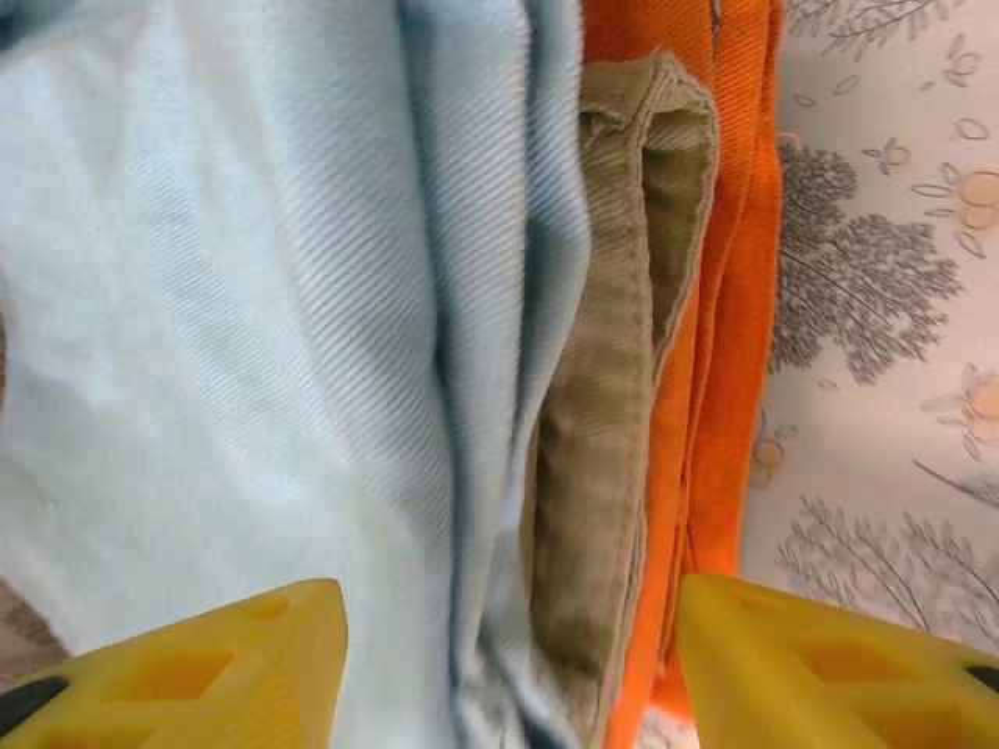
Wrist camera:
What move in the plane at right angles to the fingers makes the tool tip face the tan-beige cloth at (x=617, y=390) head-on in centimetres?
right by 2.3, up by 1.4
What move in the plane at right angles to the fingers makes the tool tip face the blue trousers at (x=234, y=344) head-on in centimetres?
left by 6.7, up by 1.5
Report the distance the tan-beige cloth at (x=617, y=390) lies ahead of the fingertips along the gripper's heading. (Unit: centimetres) Number only.
4.5
